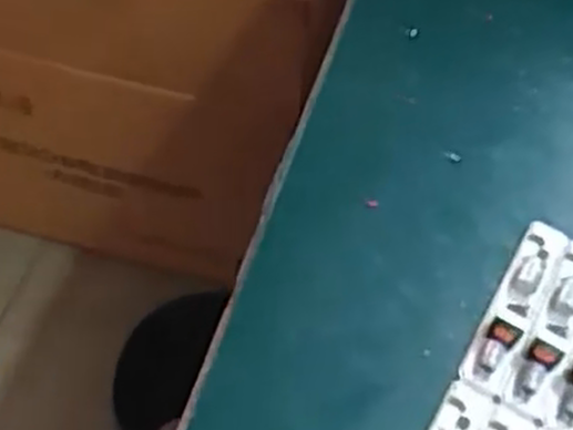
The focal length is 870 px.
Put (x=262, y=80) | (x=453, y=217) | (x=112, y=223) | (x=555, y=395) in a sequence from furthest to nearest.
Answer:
1. (x=112, y=223)
2. (x=262, y=80)
3. (x=453, y=217)
4. (x=555, y=395)

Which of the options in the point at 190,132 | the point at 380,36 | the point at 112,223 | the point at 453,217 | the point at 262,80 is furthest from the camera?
the point at 112,223

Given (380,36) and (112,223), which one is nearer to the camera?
(380,36)

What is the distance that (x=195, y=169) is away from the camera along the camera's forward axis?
91.0cm

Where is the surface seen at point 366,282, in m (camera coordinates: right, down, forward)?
(0.029, 0.024, 0.317)

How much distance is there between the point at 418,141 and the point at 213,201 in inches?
24.26

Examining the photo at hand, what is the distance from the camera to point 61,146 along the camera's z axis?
955 mm

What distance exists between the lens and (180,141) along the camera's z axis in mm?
883

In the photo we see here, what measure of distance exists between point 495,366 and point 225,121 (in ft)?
1.889

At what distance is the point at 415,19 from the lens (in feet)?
1.279

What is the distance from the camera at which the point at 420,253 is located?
12.92 inches

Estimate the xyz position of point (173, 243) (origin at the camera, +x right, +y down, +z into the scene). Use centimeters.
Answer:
(-13.6, 3.4, 105.2)

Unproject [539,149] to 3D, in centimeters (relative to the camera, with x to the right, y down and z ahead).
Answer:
(10.6, -2.8, 36.6)

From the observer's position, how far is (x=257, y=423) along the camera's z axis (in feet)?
0.946

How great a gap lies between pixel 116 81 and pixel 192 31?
133mm

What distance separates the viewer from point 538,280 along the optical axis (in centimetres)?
31.9

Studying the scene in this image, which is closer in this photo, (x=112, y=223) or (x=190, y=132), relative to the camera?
(x=190, y=132)

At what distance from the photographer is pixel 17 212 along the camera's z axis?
1112mm

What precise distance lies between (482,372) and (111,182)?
74.1cm

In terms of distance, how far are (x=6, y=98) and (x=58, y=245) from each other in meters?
0.263

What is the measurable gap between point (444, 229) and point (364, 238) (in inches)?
1.28

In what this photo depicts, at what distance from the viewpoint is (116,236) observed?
3.541 ft

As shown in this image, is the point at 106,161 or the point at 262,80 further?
the point at 106,161
